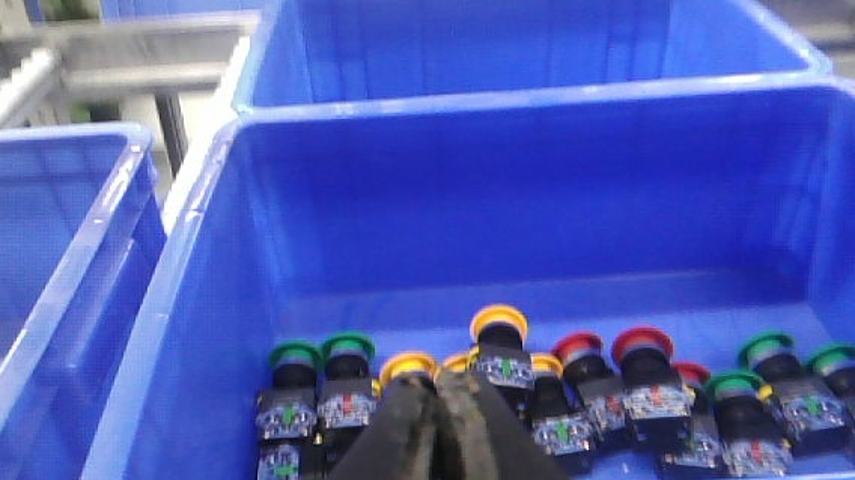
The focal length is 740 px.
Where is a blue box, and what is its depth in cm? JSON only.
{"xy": [646, 21], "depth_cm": 75.5}
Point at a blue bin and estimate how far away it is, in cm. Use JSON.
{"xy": [57, 227], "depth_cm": 52.2}
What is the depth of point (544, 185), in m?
0.530
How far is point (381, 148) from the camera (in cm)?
50.4
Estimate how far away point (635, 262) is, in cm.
57.9
